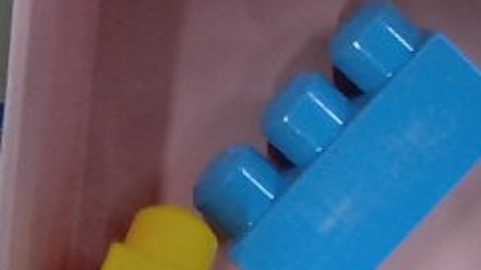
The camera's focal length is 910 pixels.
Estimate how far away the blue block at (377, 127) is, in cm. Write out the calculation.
True span ≈ 9.4 cm
Edge pixels: (243, 269), (455, 46)
Span in pixels = √((455 - 243)² + (269 - 46)²) = 308 px
Depth = focal length × true span / span in pixels = 910 × 9.4 / 308 = 27.8 cm
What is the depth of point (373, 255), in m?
0.282
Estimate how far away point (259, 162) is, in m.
0.287
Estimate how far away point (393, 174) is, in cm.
28.1
